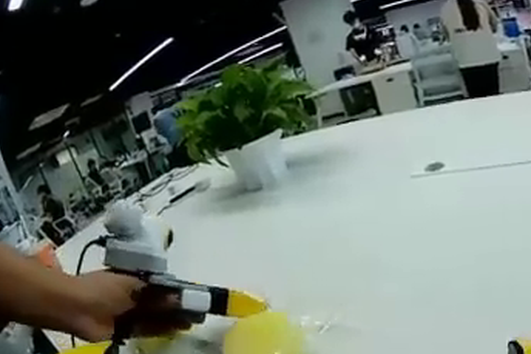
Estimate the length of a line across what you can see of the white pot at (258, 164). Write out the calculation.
Actual span ≈ 12.9 cm
Edges: (237, 175), (282, 155)
Span in pixels = sqrt((282 - 237)^2 + (175 - 155)^2) = 49 px
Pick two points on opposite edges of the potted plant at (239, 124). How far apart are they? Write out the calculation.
Actual span ≈ 28.9 cm
Edges: (219, 161), (273, 63)
Span in pixels = sqrt((273 - 219)^2 + (161 - 63)^2) = 112 px
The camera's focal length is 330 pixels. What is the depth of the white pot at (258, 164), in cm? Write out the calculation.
Distance = focal length * actual span / span in pixels = 330 * 12.9 / 49 = 86.9 cm
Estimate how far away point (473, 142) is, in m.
0.657
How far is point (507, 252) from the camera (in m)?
0.322
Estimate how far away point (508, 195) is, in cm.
42.6
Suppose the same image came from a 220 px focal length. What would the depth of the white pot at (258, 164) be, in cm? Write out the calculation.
Distance = focal length * actual span / span in pixels = 220 * 12.9 / 49 = 57.9 cm
